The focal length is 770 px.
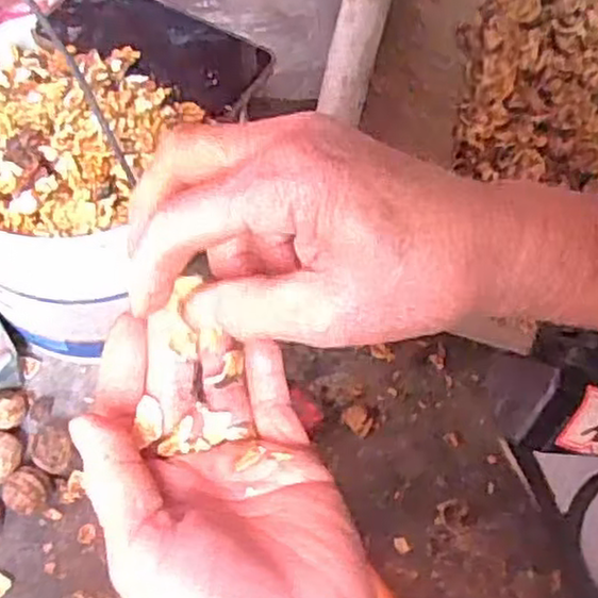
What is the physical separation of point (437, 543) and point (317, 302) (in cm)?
36.3

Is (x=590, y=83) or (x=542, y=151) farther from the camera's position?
(x=590, y=83)

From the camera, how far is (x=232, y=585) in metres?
0.210

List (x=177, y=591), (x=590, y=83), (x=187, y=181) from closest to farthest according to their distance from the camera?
(x=177, y=591), (x=187, y=181), (x=590, y=83)

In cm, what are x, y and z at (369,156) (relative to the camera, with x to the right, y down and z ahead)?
(2.1, -4.2, 22.8)

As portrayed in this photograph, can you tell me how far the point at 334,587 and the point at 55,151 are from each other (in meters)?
0.330

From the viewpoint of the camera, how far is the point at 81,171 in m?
0.460

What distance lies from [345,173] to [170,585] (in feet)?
0.405

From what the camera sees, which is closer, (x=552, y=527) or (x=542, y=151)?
(x=552, y=527)

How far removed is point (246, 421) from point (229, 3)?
16.09 inches

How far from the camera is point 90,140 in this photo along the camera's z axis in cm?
45.8

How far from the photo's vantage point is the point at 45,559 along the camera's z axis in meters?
0.507

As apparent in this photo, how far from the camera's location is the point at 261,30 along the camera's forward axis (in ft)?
1.920

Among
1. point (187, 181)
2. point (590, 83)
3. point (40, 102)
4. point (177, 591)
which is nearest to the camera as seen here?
point (177, 591)

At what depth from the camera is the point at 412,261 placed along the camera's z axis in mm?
219

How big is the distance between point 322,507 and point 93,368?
1.221 feet

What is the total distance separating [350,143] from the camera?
228 millimetres

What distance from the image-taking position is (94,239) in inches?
17.58

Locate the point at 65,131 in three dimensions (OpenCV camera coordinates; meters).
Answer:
(-0.139, -0.100, 0.453)

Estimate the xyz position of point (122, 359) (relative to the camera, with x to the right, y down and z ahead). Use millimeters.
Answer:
(-62, 21, 270)

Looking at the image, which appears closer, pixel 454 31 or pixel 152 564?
pixel 152 564

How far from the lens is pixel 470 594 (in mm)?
523

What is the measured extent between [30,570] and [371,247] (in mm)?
397
